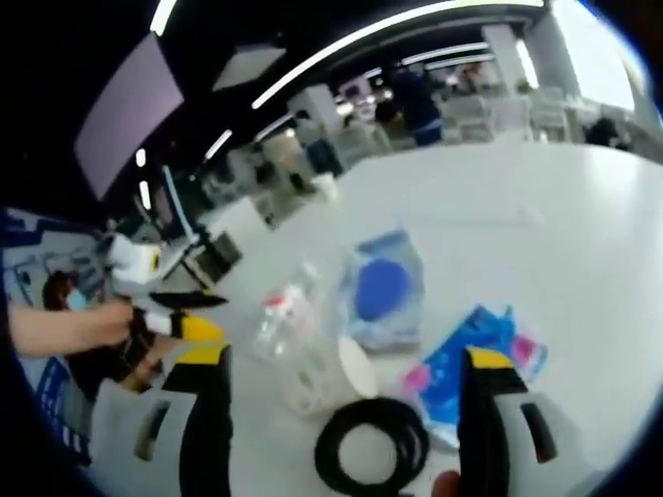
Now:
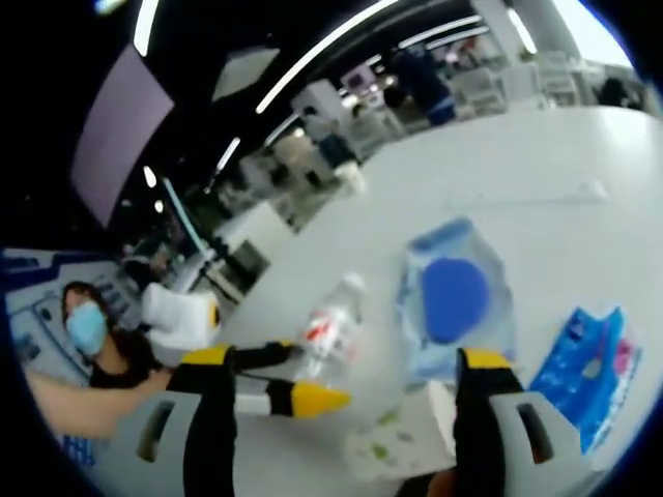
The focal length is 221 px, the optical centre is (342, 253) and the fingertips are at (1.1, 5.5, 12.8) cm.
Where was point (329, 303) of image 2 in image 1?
[287, 283]
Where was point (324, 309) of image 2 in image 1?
[282, 286]
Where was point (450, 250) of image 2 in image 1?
[387, 253]
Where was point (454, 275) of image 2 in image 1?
[384, 273]
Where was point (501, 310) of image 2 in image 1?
[415, 300]
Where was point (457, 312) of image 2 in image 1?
[381, 298]
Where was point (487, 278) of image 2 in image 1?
[409, 276]
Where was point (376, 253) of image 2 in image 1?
[332, 252]
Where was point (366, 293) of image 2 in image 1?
[318, 280]
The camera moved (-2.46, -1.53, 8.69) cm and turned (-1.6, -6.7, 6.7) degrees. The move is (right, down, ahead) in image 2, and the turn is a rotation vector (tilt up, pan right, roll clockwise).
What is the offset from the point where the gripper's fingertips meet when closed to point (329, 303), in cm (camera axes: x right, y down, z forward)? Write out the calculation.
Same point in image 1: (287, 283)
Lens distortion: small
Corrected for the turn = (287, 283) rotated by (1.6, 6.7, -6.7) degrees = (317, 281)
Shift in y = 281 - 303 = -22 px
Pixels from centre = 281 - 253 = 28 px
Depth = (focal length · move down - pixels from centre · move ahead) / shift = (221 · (-1.53) - 28 · 8.69) / (-22) = (-338.13 - 243.32) / (-22) = -581.45 / (-22) = 26.4 cm
Right of the camera ≈ -1.5 cm
Down from the camera ≈ 6.2 cm
Offset = (right, down, depth) - fingertips = (-1.5, 6.2, 26.4) - (1.1, 5.5, 12.8) = (-2.6, 0.7, 13.6) cm
Between the fingers? no
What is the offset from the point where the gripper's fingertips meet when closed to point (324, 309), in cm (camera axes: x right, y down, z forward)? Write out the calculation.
Same point in image 1: (282, 286)
Lens distortion: small
Corrected for the turn = (282, 286) rotated by (1.6, 6.7, -6.7) degrees = (313, 284)
Shift in y = 284 - 309 = -25 px
Pixels from centre = 284 - 253 = 31 px
Depth = (focal length · move down - pixels from centre · move ahead) / shift = (221 · (-1.53) - 31 · 8.69) / (-25) = (-338.13 - 269.39) / (-25) = -607.52 / (-25) = 24.3 cm
Right of the camera = (x - centre x) · depth / focal length = (324 - 342) · 24.3 / 221 = -2.0 cm
Down from the camera = (y - centre y) · depth / focal length = (309 - 253) · 24.3 / 221 = 6.2 cm
Offset = (right, down, depth) - fingertips = (-2.0, 6.2, 24.3) - (1.1, 5.5, 12.8) = (-3.1, 0.7, 11.5) cm
Between the fingers? no
